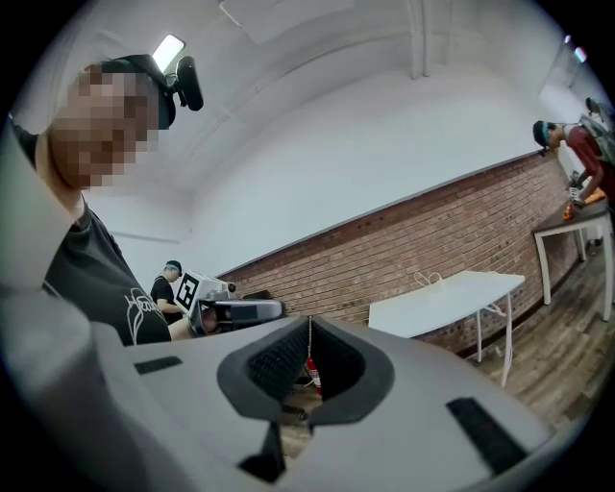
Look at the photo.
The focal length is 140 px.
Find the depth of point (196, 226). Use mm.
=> About 2069 mm.
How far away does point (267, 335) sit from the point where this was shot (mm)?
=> About 75 mm.
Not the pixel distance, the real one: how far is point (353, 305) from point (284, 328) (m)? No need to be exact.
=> About 1.20 m.
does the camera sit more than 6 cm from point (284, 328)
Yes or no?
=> Yes.
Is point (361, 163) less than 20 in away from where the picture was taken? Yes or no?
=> No.
